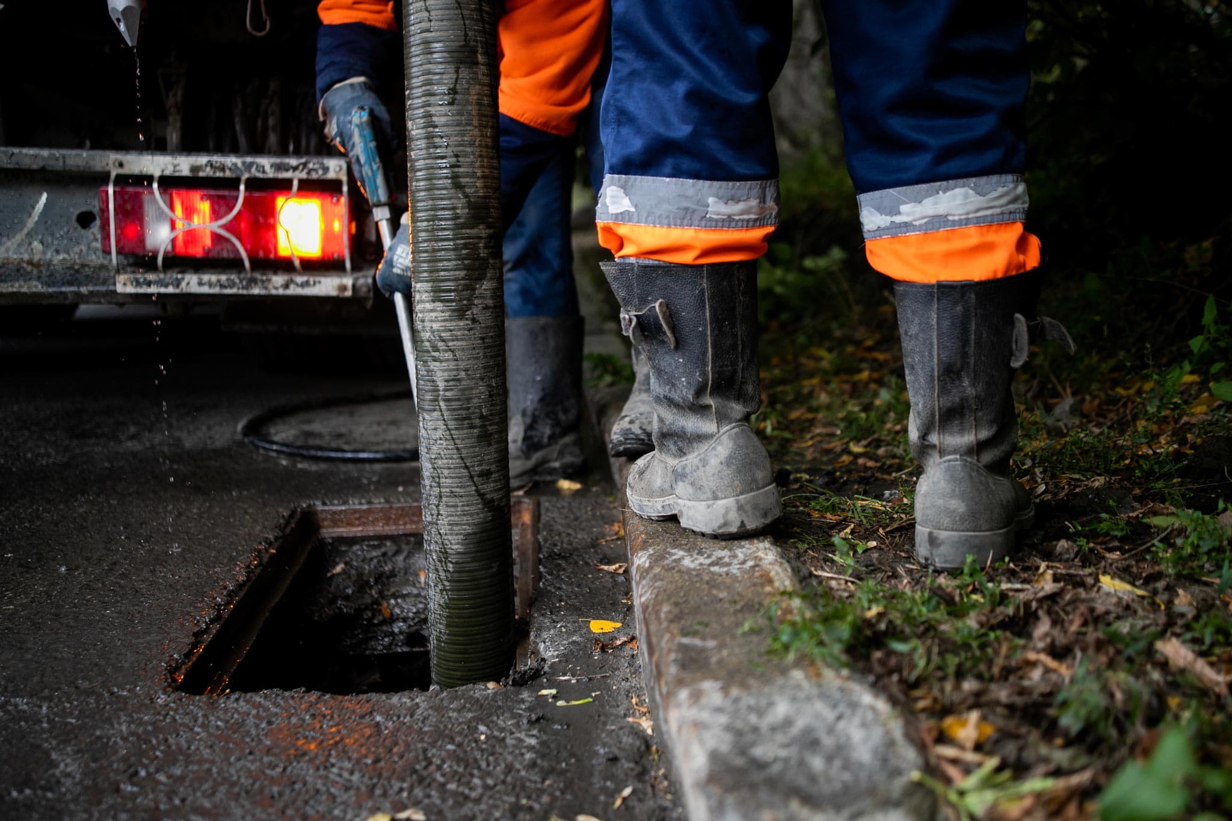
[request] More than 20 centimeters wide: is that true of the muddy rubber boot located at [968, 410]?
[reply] no
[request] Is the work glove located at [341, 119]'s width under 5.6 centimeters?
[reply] no
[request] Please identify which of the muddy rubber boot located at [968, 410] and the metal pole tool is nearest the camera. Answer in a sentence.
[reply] The muddy rubber boot is closer to the camera.
